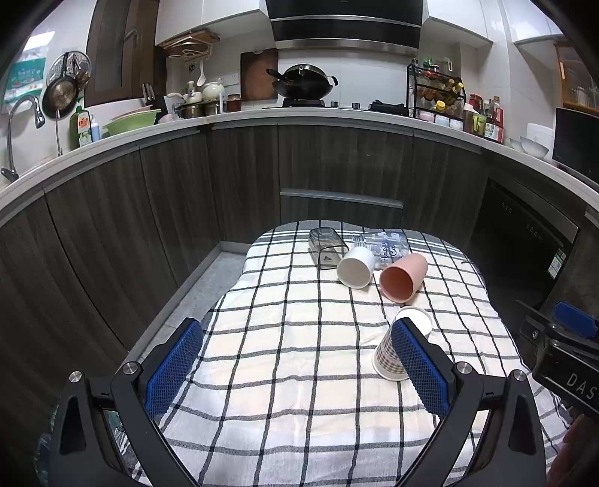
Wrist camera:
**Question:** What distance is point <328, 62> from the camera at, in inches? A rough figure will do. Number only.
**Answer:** 42

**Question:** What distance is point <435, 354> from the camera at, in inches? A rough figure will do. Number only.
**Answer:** 3

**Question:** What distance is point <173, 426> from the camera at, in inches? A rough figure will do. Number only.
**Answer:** 8

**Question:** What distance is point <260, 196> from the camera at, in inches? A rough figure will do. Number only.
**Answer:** 44

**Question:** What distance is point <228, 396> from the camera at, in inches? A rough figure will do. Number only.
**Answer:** 10

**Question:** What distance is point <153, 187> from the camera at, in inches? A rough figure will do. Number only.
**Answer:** 29

